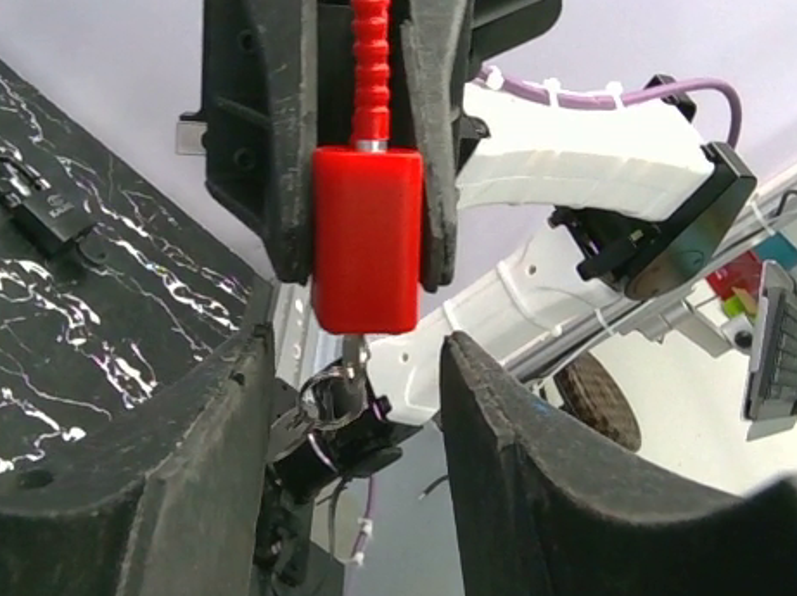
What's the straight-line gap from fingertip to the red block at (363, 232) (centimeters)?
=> 3.3
